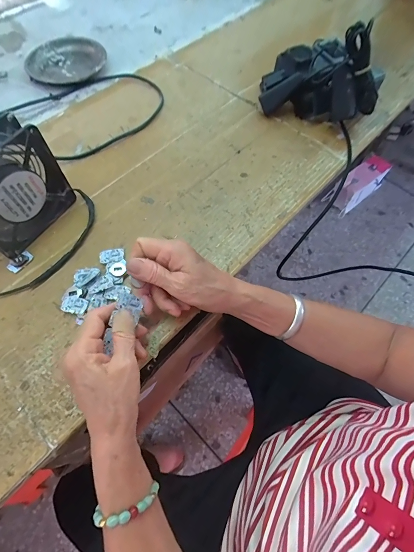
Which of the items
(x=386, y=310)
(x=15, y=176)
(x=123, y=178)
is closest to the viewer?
(x=15, y=176)

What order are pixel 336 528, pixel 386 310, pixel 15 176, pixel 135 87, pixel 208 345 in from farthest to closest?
1. pixel 386 310
2. pixel 208 345
3. pixel 135 87
4. pixel 15 176
5. pixel 336 528

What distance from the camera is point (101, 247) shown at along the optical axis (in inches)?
14.59

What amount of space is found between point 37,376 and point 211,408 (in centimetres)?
80.1

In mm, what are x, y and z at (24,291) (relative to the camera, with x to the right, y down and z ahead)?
(-216, 19, 346)

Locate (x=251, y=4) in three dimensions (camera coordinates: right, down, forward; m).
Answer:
(0.105, -0.638, 0.684)

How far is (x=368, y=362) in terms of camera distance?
350 millimetres

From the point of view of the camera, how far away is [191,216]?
1.321ft

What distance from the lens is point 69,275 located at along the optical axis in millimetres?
355

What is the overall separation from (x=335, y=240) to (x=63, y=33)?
1.172 m

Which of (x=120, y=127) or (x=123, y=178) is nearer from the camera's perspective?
(x=123, y=178)

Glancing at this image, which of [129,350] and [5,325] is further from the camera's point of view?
[5,325]

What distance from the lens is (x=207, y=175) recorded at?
1.424 feet

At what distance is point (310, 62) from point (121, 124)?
32.9 cm

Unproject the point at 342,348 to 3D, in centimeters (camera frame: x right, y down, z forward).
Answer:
(16.2, 8.7, 35.0)

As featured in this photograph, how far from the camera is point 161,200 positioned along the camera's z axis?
0.412 meters

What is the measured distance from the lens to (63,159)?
436 millimetres

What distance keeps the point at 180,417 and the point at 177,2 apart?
114.6 cm

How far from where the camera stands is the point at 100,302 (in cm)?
33.5

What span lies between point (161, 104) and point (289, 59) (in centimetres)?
22.4

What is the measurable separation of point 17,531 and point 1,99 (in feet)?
3.654

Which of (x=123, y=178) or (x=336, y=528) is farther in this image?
(x=123, y=178)

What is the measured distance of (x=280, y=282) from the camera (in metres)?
1.235
